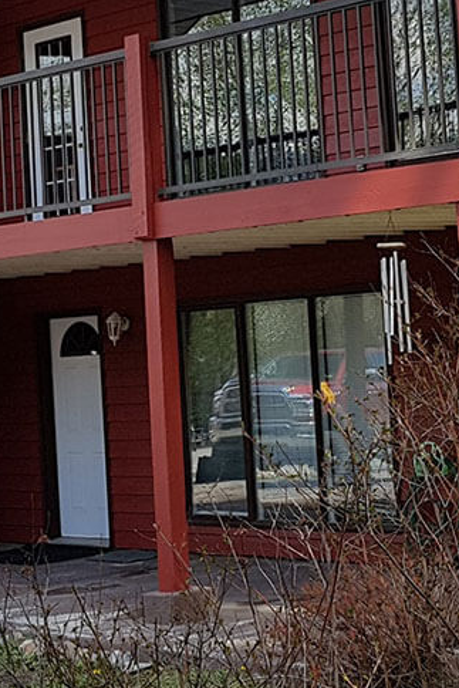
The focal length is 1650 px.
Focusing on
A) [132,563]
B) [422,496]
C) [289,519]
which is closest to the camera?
[422,496]

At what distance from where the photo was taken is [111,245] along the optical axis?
1189cm

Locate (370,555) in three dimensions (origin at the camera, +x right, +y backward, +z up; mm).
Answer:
(509, -6005, -760)

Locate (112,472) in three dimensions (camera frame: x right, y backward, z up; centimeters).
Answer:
(-106, -1531, -117)

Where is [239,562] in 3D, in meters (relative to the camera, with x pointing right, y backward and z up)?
(0.03, -4.42, -0.57)

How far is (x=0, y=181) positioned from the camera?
1549 centimetres

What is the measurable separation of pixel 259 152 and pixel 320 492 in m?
7.75

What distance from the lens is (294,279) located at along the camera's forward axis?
13.4 metres

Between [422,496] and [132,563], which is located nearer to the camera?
[422,496]

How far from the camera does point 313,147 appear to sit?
1260 centimetres

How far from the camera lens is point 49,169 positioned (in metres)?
15.5

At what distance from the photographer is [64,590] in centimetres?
1280

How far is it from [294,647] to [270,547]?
29.8ft

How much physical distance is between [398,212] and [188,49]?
2.73 metres

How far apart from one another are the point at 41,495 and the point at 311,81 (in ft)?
17.6

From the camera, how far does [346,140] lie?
489 inches

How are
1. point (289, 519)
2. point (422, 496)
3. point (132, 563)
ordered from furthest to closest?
point (132, 563) → point (289, 519) → point (422, 496)

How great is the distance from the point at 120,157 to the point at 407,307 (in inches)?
194

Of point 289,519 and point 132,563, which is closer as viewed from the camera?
point 289,519

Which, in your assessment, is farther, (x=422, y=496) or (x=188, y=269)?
(x=188, y=269)

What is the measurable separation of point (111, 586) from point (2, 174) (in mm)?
3933

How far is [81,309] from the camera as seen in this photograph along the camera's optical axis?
51.1 ft

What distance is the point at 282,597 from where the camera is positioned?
4.84m
